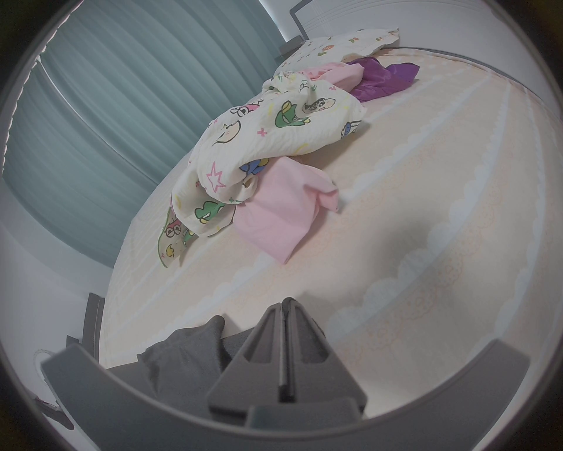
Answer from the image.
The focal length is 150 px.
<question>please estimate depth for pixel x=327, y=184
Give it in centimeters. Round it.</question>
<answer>Depth: 10 cm.</answer>
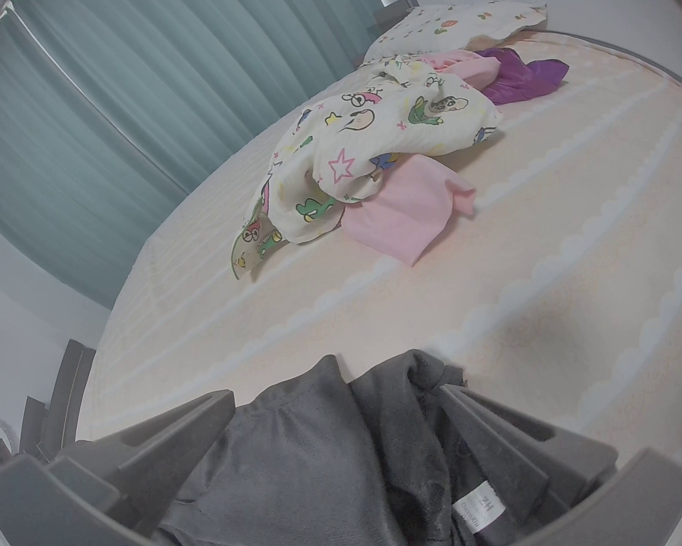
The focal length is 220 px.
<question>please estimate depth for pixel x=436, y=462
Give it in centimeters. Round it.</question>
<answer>Depth: 8 cm.</answer>
